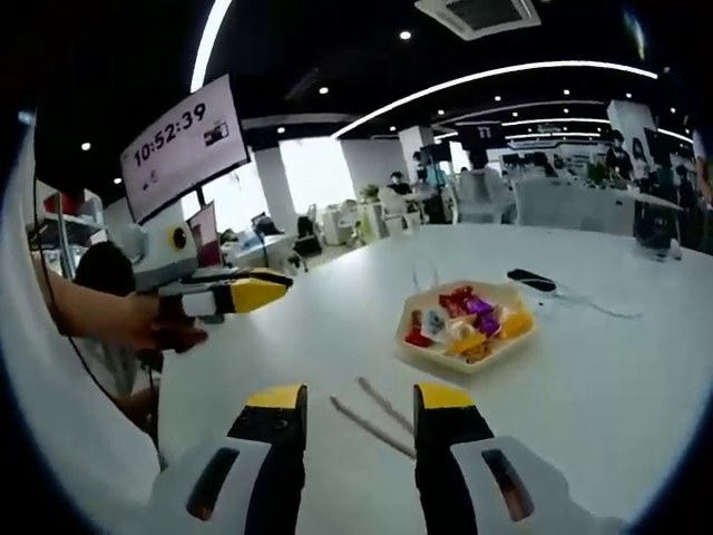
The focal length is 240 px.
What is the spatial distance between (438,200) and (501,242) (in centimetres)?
362.9

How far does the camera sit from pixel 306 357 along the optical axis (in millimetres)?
362

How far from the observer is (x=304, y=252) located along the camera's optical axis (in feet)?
7.98

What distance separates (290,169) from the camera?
4698 mm

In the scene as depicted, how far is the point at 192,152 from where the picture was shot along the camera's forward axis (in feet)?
1.80

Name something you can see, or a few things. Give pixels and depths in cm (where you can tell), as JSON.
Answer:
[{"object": "shallow tray", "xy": [468, 330], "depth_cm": 27.8}, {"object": "dark phone", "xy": [533, 280], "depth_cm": 36.2}, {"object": "white table", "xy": [624, 368]}]

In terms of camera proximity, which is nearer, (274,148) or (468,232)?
(468,232)

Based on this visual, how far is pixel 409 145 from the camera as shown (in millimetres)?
5645

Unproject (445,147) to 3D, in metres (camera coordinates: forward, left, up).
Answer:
(3.218, -1.359, 2.080)

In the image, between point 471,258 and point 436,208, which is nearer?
point 471,258

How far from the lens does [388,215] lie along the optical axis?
362.5 cm

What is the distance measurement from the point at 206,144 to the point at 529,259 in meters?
1.00

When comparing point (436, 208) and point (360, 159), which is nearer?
point (436, 208)

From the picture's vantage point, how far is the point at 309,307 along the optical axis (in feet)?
1.80

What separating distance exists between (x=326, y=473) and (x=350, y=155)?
245.55 inches

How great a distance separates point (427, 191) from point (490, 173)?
2.50 meters

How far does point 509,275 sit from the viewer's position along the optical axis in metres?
0.42

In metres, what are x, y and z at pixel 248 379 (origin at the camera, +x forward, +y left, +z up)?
(0.328, 0.181, -0.167)
